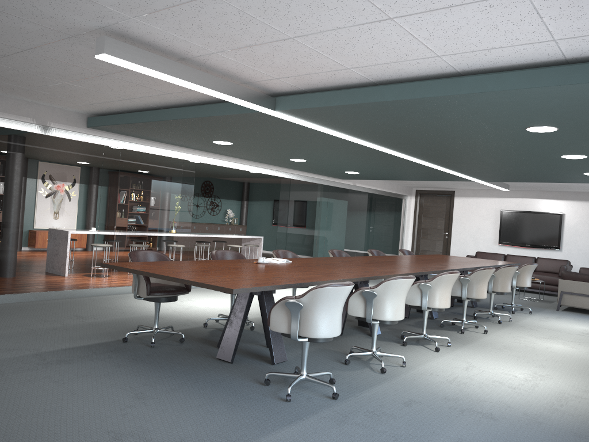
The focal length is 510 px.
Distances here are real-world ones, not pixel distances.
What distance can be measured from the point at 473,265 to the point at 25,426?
562 centimetres

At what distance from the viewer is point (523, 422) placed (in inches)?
124

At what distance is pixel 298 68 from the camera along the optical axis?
3.56 metres

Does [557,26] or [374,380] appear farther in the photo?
[374,380]

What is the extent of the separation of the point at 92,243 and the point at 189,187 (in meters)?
1.70

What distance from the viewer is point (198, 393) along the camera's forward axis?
3.22 meters

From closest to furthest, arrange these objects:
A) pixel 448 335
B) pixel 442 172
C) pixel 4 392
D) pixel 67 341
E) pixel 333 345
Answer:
pixel 4 392
pixel 67 341
pixel 333 345
pixel 448 335
pixel 442 172

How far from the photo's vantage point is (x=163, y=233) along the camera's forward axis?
23.4 feet

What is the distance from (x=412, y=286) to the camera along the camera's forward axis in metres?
4.88

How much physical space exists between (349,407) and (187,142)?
445 cm

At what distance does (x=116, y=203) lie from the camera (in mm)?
6524

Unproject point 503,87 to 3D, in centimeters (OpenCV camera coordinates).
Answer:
(130, -83, 316)

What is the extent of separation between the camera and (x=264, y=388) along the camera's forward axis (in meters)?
3.41

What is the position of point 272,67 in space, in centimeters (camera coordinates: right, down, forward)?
(-16, -108, 357)

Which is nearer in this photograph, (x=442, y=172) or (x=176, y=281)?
(x=176, y=281)

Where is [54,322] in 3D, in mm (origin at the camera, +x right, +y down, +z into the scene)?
(-2263, 957, 4807)

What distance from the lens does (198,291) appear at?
24.1 feet

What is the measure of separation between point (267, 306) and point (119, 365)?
116 cm

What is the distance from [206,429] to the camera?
2.70 metres

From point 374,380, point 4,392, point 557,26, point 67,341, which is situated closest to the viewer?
point 557,26

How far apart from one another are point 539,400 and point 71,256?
5115 millimetres

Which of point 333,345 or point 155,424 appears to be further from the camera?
point 333,345

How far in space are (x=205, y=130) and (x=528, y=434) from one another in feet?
13.6
